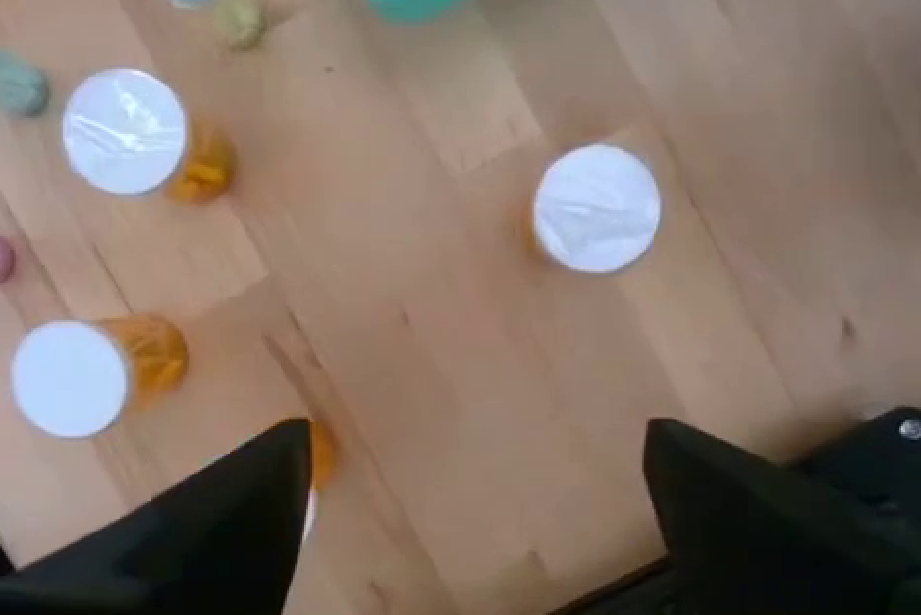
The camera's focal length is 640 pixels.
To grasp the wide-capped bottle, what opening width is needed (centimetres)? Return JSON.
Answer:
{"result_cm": 4.5}
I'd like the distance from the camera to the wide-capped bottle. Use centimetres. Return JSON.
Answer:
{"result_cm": 22.5}
